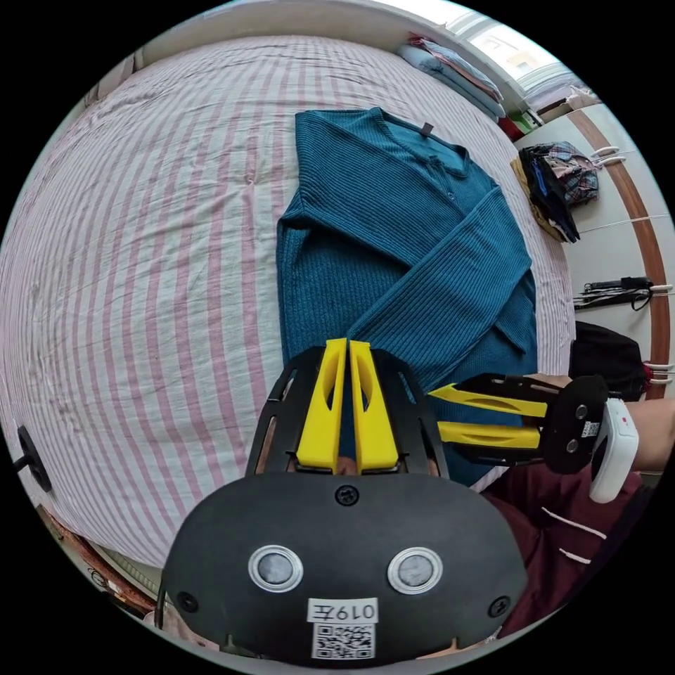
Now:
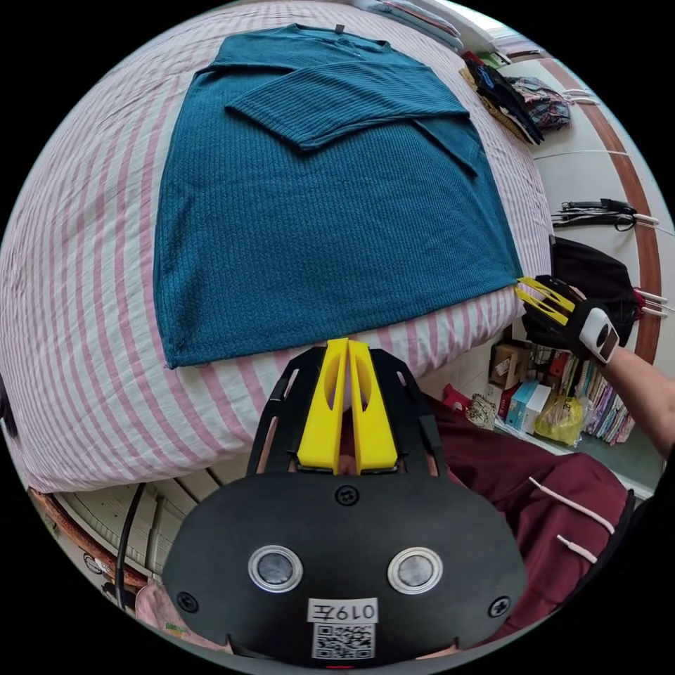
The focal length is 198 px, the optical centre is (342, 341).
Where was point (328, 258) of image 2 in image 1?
hidden
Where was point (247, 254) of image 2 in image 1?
hidden
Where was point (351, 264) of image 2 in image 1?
hidden
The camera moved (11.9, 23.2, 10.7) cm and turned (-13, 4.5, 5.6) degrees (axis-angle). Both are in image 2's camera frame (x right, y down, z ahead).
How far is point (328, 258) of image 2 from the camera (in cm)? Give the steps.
In image 1: hidden, so can't triangulate
Estimated depth ≈ 19.1 cm
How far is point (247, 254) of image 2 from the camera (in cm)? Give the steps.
In image 1: hidden, so can't triangulate
Estimated depth ≈ 16.4 cm
